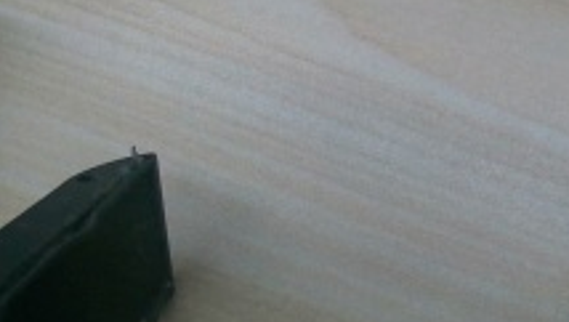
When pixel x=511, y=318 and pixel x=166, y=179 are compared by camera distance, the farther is pixel x=166, y=179.
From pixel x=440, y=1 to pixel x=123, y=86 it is 0.069 m.
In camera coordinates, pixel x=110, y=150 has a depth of 0.118 m.
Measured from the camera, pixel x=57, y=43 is 0.131 m away.
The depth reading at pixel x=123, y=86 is 0.124 m.
